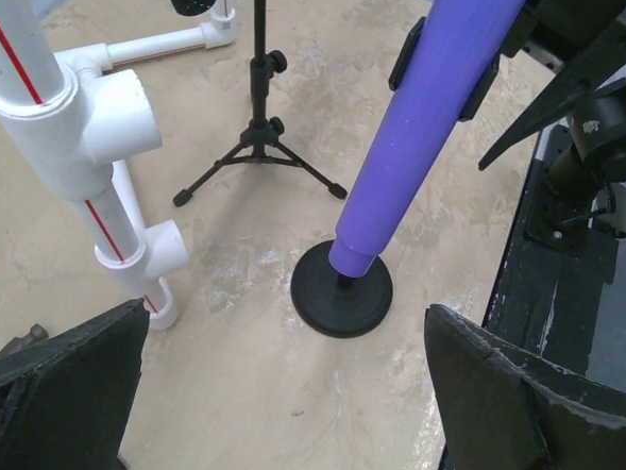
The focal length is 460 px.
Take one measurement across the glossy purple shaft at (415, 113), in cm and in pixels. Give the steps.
Physical size: about 3.1 cm
Edges: (391, 100), (449, 133)
Size in pixels = sqrt((449 - 391)^2 + (133 - 100)^2) = 67 px
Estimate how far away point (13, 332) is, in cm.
44.5
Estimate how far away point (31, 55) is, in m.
0.16
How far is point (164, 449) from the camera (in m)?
0.41
